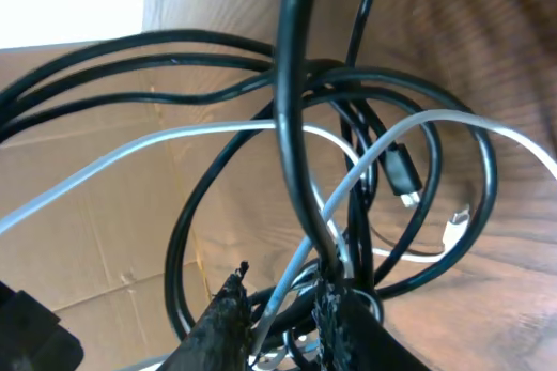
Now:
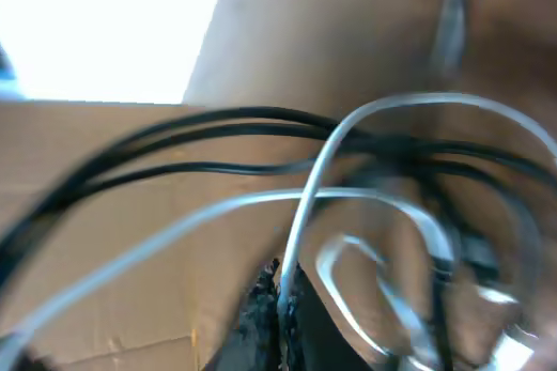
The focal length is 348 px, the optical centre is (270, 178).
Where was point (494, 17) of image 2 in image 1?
out of view
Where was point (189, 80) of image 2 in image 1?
[144, 5]
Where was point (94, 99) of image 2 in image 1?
[48, 41]
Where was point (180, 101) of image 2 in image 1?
[140, 30]
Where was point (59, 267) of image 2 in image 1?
[56, 217]
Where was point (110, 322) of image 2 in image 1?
[117, 259]
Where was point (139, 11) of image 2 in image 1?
out of view
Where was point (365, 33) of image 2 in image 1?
out of view
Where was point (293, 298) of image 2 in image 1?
on the gripper
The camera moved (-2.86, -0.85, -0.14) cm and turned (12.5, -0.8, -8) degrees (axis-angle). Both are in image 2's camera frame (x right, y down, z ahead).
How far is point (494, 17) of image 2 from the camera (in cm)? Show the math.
Match in image 1: out of view, so can't triangulate
Estimated depth ≈ 16.5 cm
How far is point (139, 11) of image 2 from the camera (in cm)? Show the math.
Match in image 1: out of view, so can't triangulate
Estimated depth ≈ 62.7 cm
